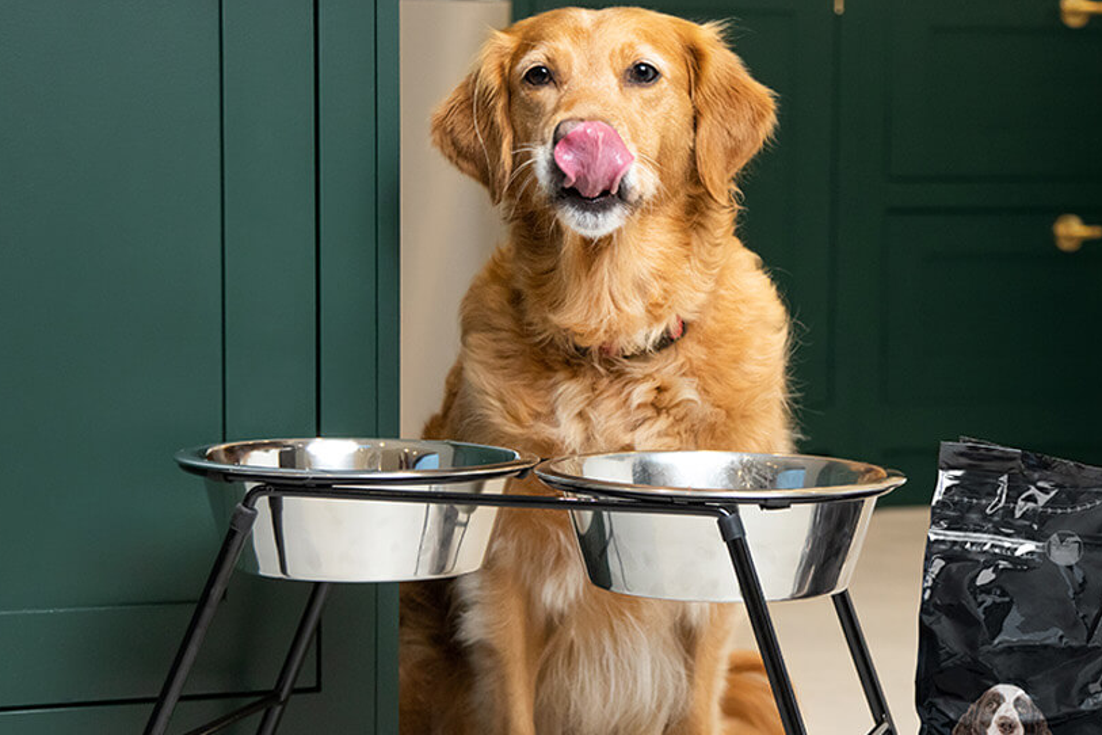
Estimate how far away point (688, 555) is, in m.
1.115
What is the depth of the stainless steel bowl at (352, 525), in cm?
116.8
